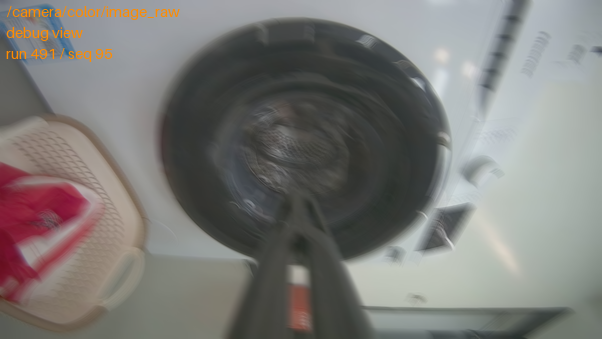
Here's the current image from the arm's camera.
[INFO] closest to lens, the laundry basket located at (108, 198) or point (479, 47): point (479, 47)
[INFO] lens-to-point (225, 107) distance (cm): 35.4
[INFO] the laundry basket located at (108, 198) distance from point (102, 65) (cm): 24.8
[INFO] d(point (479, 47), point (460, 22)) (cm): 4.4
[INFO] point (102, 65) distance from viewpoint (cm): 34.2
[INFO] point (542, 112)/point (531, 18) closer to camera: point (531, 18)
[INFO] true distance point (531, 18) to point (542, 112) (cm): 28.0
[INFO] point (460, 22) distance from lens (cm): 28.0
